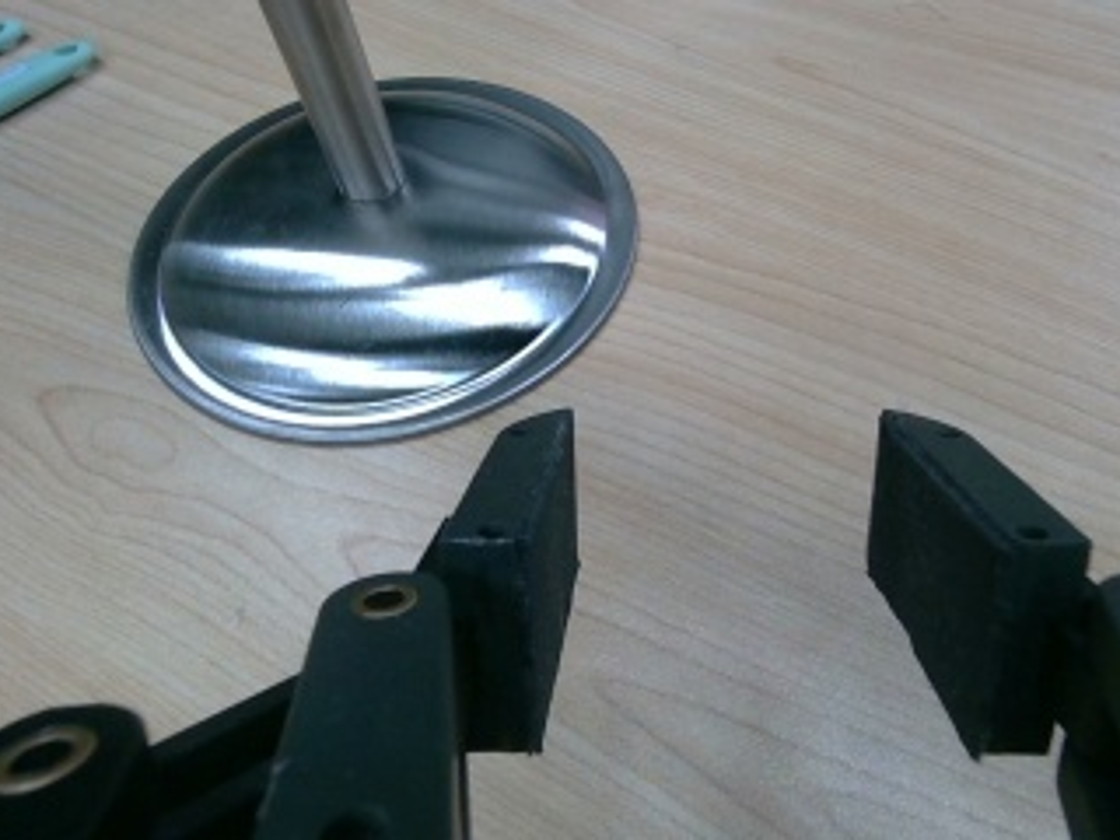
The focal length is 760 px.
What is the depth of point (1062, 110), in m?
0.265
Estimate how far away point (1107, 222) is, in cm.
23.5
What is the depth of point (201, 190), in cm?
22.9
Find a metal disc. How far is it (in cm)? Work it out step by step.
Location: (344, 323)
Opposite edges: (134, 324), (633, 199)
Span in pixels = √((633 - 134)² + (324 - 199)²) = 514 px
Actual span ≈ 14.4 cm
Depth = focal length · actual span / span in pixels = 760 · 14.4 / 514 = 21.3 cm
